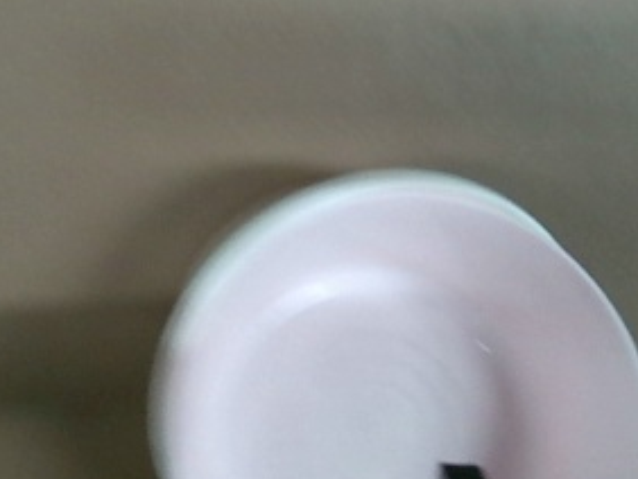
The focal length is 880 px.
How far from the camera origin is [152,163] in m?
0.238

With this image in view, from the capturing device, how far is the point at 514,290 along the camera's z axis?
240 mm

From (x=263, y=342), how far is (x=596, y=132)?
0.122 meters

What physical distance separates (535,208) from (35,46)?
0.153 m

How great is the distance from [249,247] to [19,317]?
0.074 meters

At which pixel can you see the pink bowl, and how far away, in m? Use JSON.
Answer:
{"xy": [408, 425], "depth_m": 0.253}

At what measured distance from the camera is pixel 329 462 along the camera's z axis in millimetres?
248

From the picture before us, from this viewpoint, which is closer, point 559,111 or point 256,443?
point 256,443

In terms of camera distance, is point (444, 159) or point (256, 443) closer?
point (256, 443)

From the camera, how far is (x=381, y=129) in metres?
0.254

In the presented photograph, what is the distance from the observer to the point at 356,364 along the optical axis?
245mm

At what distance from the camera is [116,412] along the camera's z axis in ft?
0.827

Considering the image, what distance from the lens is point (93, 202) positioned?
0.236 metres

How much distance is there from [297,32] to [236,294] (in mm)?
76

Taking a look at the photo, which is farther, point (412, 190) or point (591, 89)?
point (591, 89)

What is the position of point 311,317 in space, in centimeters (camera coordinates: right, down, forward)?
(-0.3, 2.0, 23.6)

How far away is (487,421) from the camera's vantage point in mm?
253

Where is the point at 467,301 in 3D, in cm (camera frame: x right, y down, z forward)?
(4.0, 1.7, 24.6)
